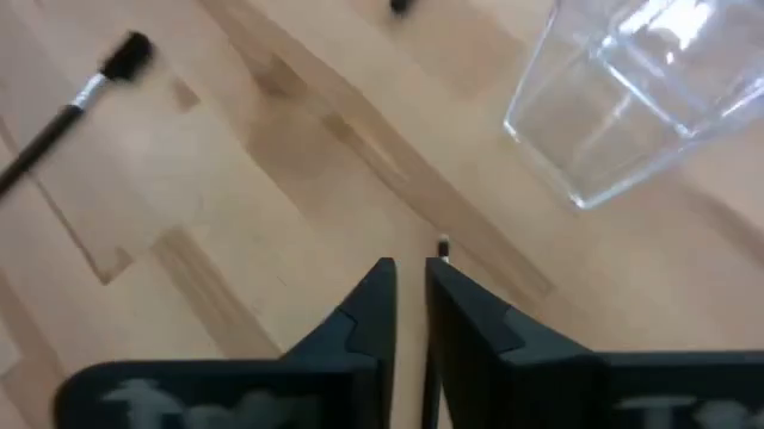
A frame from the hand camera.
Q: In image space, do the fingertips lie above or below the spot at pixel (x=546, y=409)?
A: The fingertips appear above the spot at pixel (x=546, y=409) in the shot.
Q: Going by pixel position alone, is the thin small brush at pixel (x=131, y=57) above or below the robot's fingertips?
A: In the image, the thin small brush at pixel (x=131, y=57) is above the robot's fingertips.
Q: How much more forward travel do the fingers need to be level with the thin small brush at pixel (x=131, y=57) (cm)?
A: It's 11.8 cm.
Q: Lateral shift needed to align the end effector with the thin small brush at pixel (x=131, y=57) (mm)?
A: About 139 mm left, I think.
